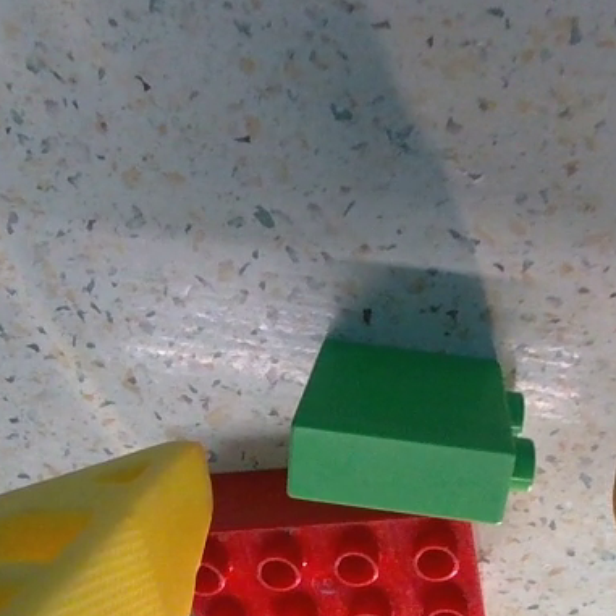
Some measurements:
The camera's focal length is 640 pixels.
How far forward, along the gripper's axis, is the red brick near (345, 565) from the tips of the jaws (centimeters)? 1.7 centimeters.
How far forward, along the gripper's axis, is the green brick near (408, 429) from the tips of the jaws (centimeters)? 1.5 centimeters.
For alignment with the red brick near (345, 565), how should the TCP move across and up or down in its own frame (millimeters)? Left: 13 millimeters, down: 43 millimeters.
